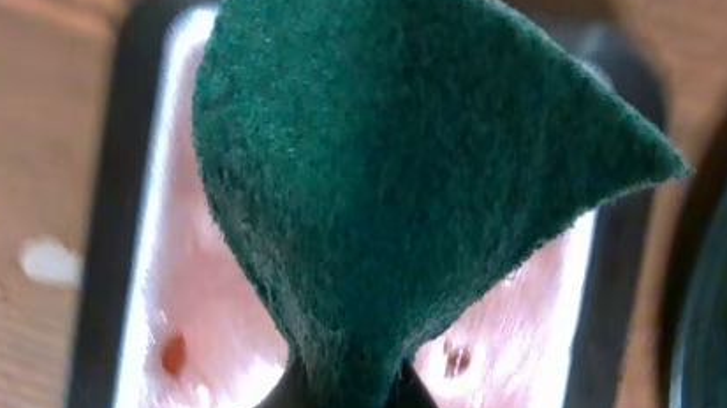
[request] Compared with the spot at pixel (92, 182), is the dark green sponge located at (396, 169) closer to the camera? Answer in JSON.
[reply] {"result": true}
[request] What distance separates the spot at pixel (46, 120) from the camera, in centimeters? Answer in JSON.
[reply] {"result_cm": 23.6}
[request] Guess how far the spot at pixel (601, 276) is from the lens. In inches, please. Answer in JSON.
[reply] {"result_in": 8.4}
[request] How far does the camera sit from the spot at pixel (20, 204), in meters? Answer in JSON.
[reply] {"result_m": 0.239}
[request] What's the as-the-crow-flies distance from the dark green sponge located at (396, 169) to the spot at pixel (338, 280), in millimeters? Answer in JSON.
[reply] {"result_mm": 17}
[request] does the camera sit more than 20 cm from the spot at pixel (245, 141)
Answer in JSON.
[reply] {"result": false}
